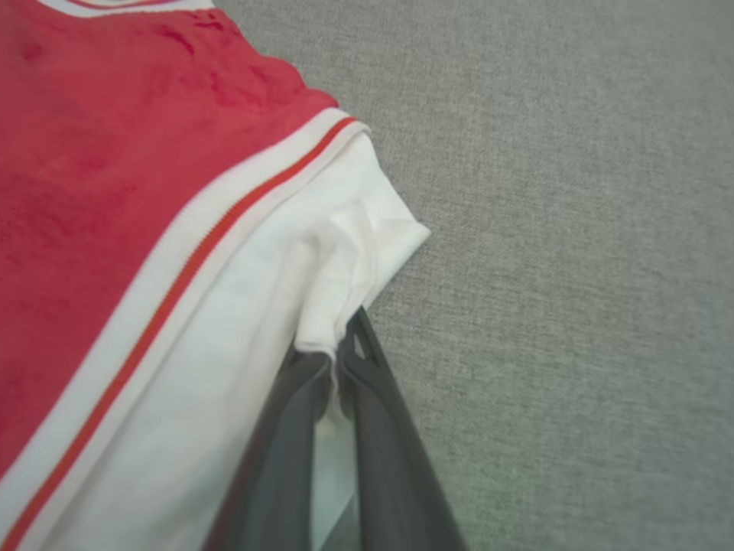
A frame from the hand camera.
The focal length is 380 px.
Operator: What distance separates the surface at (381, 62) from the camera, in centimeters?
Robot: 15.2
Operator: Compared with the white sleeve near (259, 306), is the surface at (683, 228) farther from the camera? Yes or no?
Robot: Yes.
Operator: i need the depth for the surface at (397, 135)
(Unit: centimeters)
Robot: 13.8
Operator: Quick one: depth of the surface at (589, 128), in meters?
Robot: 0.154
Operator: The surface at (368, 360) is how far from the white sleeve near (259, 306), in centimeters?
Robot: 3.6
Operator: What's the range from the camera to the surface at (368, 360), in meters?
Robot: 0.080
